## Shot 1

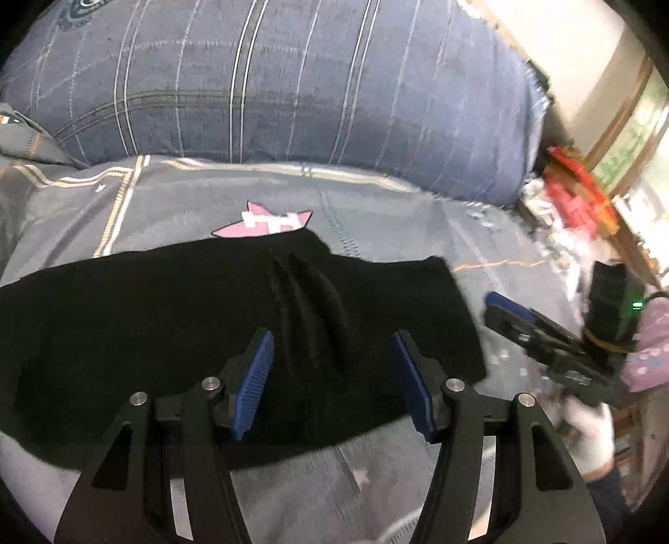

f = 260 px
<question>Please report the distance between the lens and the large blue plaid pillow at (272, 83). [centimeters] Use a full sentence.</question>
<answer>The distance from the camera to the large blue plaid pillow at (272, 83) comes out to 25.9cm.</answer>
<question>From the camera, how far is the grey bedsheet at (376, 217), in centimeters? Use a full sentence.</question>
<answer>The grey bedsheet at (376, 217) has a depth from the camera of 31.0cm.</answer>
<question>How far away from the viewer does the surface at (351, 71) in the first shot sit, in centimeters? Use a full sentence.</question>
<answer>The surface at (351, 71) in the first shot is at a depth of 28.2cm.</answer>
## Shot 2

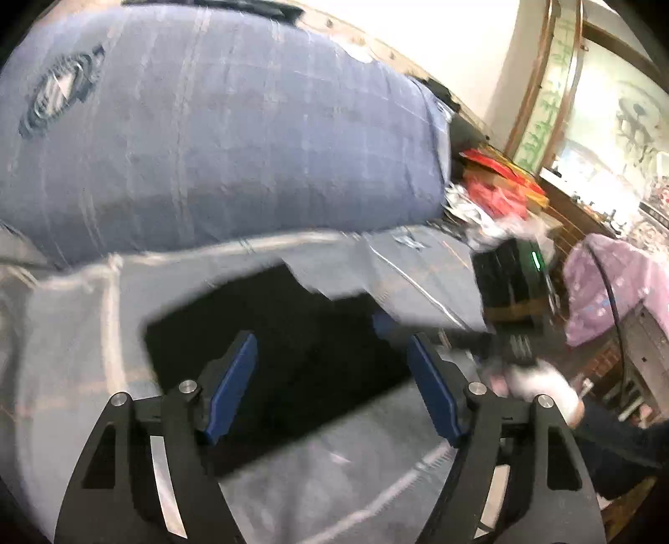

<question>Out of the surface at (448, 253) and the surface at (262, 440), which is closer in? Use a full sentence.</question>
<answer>From the camera's viewpoint, the closer of the surface at (448, 253) and the surface at (262, 440) is the surface at (262, 440).</answer>
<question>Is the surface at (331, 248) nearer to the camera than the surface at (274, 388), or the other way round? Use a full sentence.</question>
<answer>Of the two, the surface at (274, 388) and the surface at (331, 248), the one nearest the camera is the surface at (274, 388).</answer>
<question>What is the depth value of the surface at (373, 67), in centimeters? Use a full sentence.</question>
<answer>The surface at (373, 67) has a depth from the camera of 48.0cm.</answer>
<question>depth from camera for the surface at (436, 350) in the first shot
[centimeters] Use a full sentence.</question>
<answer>Looking through the camera, the surface at (436, 350) in the first shot is about 18.3cm away.</answer>
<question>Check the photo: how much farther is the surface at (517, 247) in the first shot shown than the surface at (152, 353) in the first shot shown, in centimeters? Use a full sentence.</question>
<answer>The depth of the surface at (517, 247) in the first shot shown minus the depth of the surface at (152, 353) in the first shot shown comes out to 32.3cm.</answer>
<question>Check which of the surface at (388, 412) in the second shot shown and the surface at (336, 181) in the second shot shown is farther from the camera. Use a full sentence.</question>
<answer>Of the surface at (388, 412) in the second shot shown and the surface at (336, 181) in the second shot shown, the one sitting further away is the surface at (336, 181) in the second shot shown.</answer>
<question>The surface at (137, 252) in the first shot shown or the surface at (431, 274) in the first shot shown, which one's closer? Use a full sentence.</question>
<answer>When the surface at (431, 274) in the first shot shown and the surface at (137, 252) in the first shot shown are compared by distance to the camera, the closer is the surface at (137, 252) in the first shot shown.</answer>
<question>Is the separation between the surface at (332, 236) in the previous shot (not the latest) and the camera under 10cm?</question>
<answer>Nope</answer>
